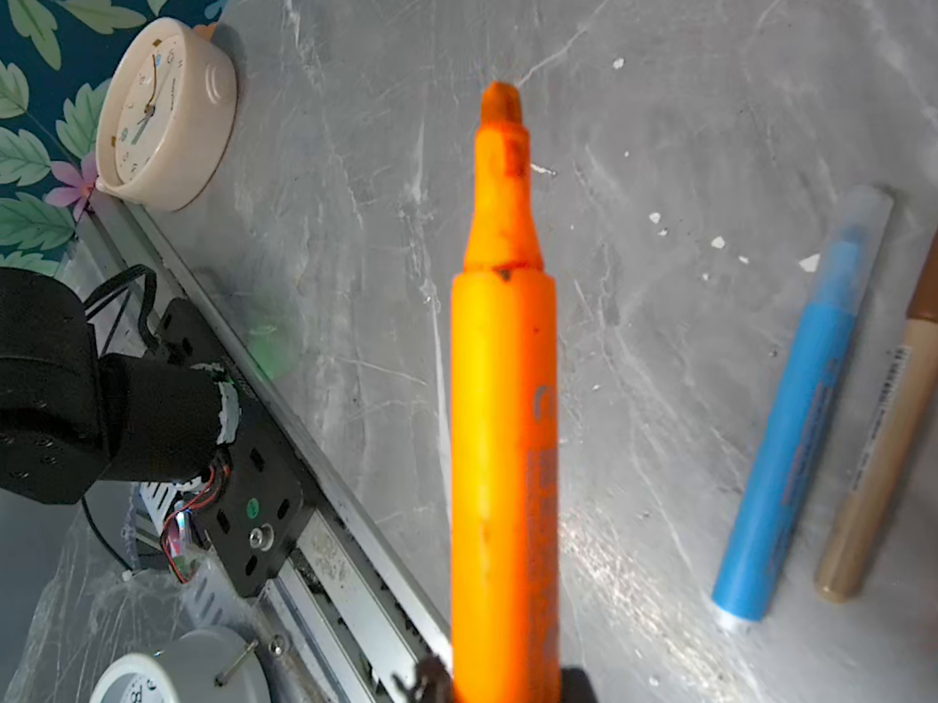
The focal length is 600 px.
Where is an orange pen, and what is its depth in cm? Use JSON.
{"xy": [489, 684], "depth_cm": 7.1}
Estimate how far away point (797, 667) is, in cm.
18.0
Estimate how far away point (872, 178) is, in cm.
19.1
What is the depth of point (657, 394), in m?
0.22
